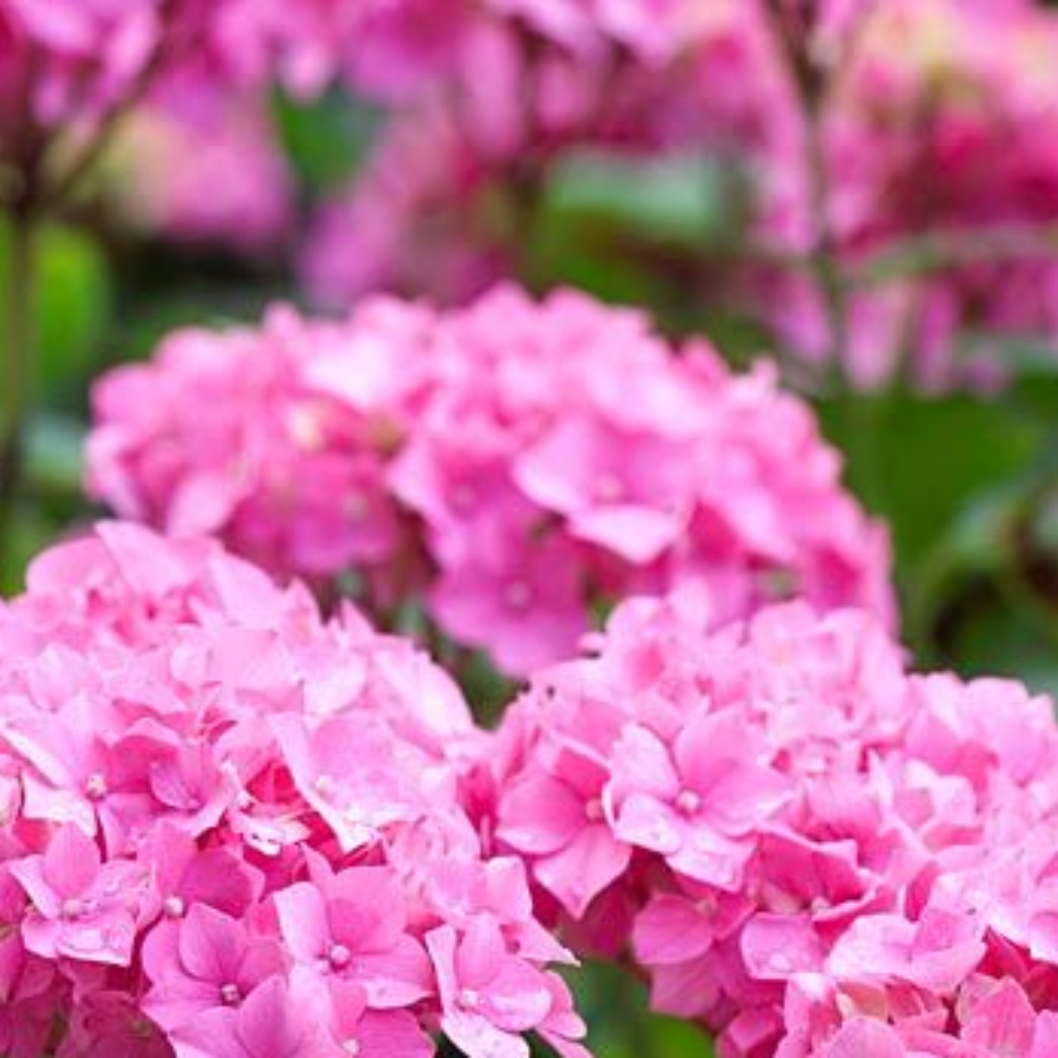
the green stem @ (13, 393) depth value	1.176 m
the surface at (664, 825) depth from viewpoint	0.818 m
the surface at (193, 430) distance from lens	1.020 m
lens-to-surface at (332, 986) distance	0.773 m
